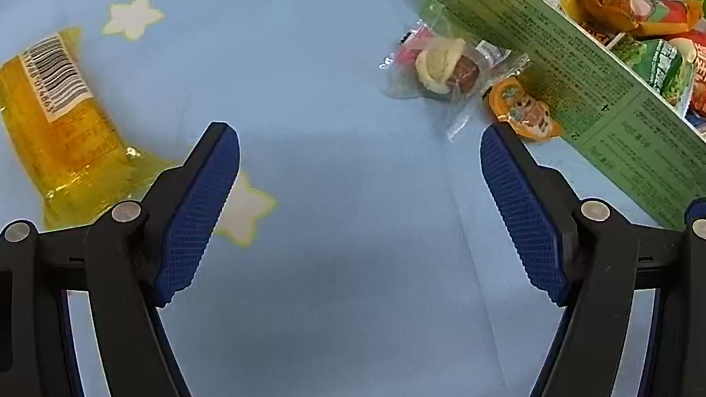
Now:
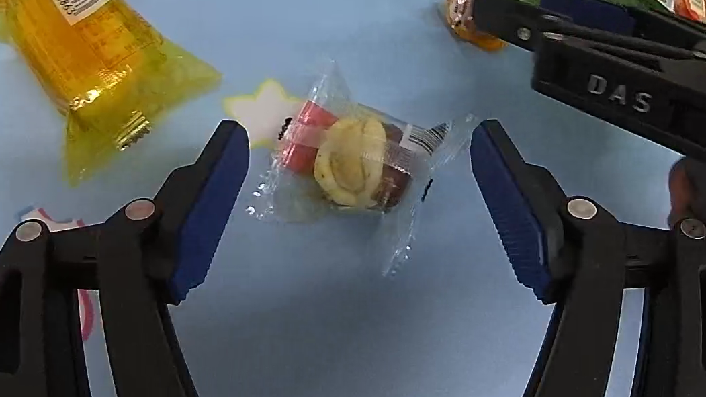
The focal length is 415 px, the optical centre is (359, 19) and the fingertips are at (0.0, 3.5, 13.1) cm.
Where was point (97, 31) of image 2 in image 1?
[69, 131]
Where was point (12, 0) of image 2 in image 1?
[4, 86]
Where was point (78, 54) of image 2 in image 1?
[53, 151]
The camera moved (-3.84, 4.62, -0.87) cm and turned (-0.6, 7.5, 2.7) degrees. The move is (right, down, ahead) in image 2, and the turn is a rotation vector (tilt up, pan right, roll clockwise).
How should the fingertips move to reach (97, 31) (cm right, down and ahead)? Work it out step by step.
Same point in image 1: (69, 131)
Lens distortion: too large to triangulate
Depth by eye ≈ 12.7 cm
Right of the camera ≈ -9.4 cm
Down from the camera ≈ 0.4 cm
Offset = (right, down, depth) - fingertips = (-9.4, 0.4, 12.7) - (0.0, 3.5, 13.1) = (-9.4, -3.1, -0.4) cm
Between the fingers? no
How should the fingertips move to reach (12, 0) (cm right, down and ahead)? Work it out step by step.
Same point in image 1: (4, 86)
Lens distortion: too large to triangulate
Depth by eye ≈ 12.0 cm
Right of the camera ≈ -13.6 cm
Down from the camera ≈ -0.8 cm
Offset = (right, down, depth) - fingertips = (-13.6, -0.8, 12.0) - (0.0, 3.5, 13.1) = (-13.6, -4.3, -1.1) cm
Between the fingers? no
